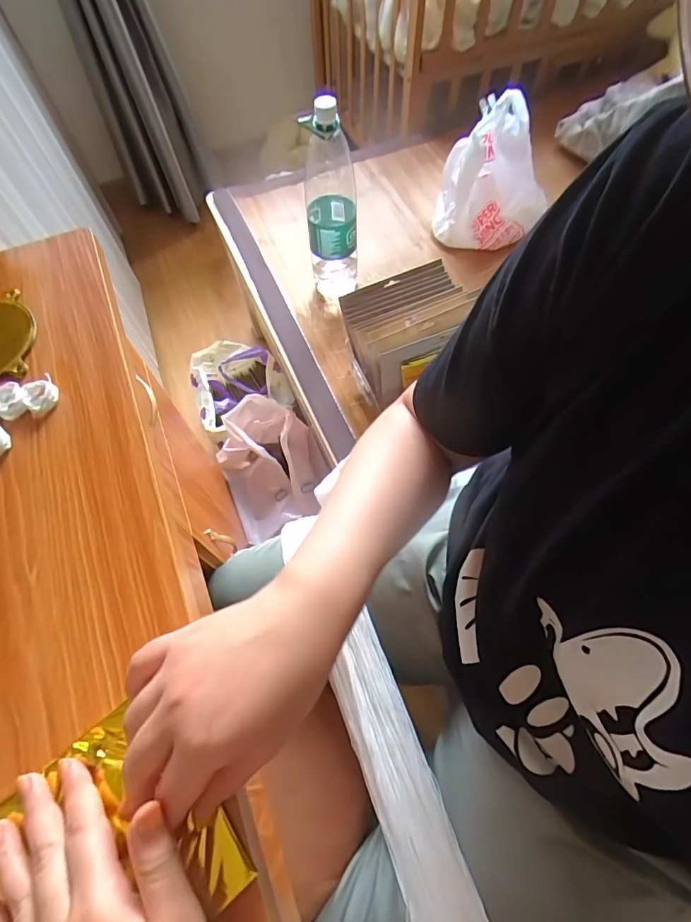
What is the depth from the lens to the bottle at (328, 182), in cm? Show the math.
Edges: (321, 91), (338, 298)
Actual size across the view ≈ 36.0 cm
Size in the image = √((338 - 321)² + (298 - 91)²) = 208 px
Focal length ≈ 450 px
Depth = focal length · actual size / size in the image = 450 · 36.0 / 208 = 77.9 cm
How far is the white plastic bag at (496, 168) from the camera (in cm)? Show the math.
Edges: (490, 94), (489, 250)
Actual size across the view ≈ 30.3 cm
Size in the image = √((490 - 489)² + (250 - 94)²) = 156 px
Depth = focal length · actual size / size in the image = 450 · 30.3 / 156 = 87.4 cm
